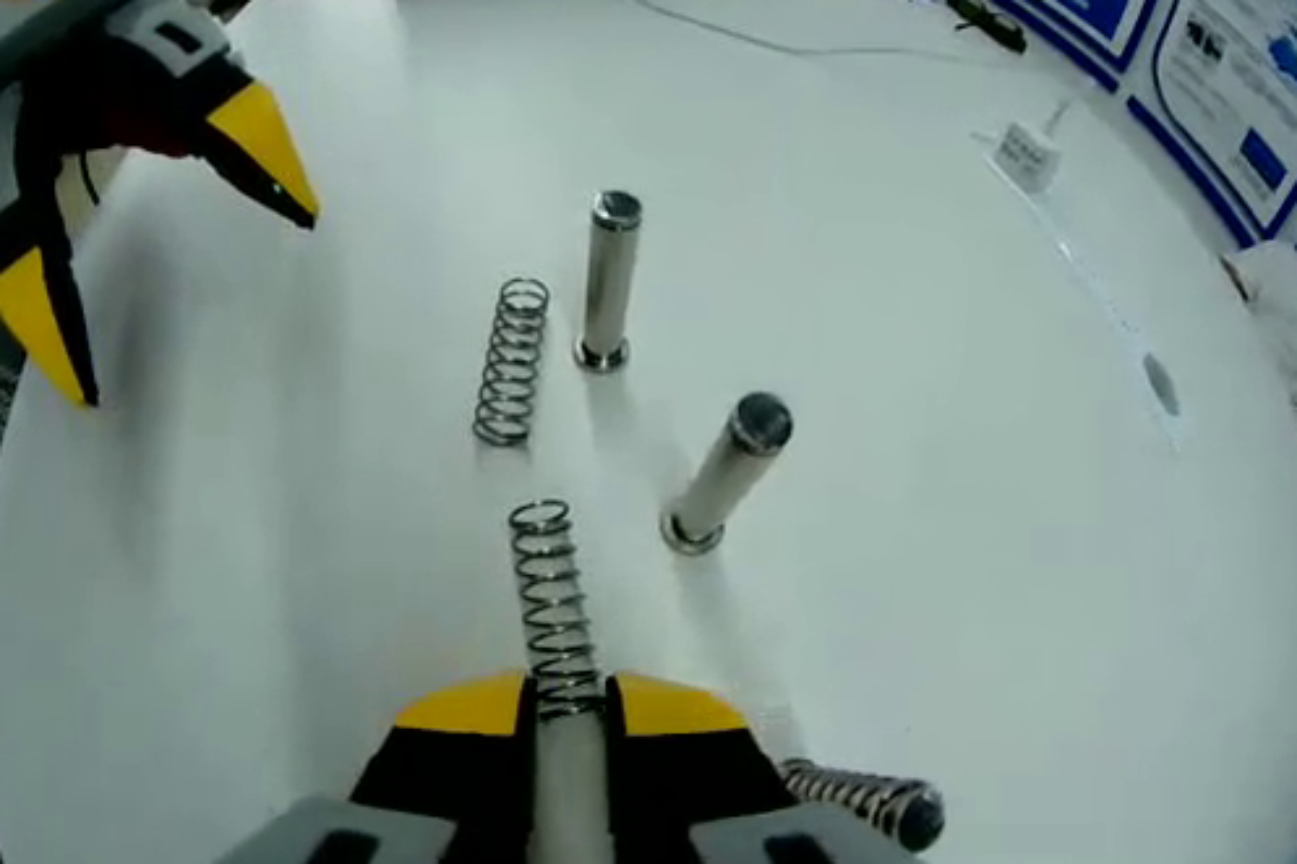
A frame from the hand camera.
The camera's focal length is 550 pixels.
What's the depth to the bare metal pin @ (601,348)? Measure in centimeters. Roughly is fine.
Roughly 16 centimeters.
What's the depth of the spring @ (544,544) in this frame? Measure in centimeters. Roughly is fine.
Roughly 14 centimeters.
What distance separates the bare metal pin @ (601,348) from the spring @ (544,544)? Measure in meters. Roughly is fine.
Roughly 0.06 meters.
